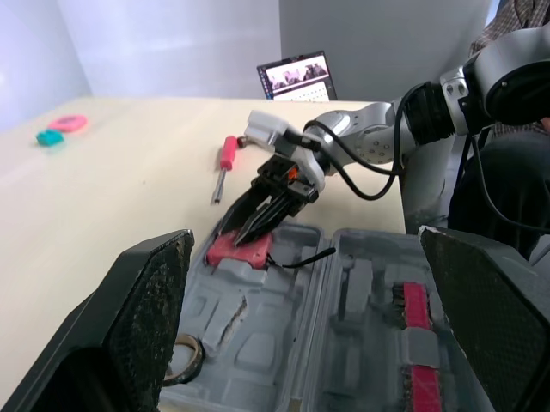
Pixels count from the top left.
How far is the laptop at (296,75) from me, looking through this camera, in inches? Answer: 41.6
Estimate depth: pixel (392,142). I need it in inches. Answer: 13.3
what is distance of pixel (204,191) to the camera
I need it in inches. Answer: 17.5
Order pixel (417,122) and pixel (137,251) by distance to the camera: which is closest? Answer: pixel (137,251)
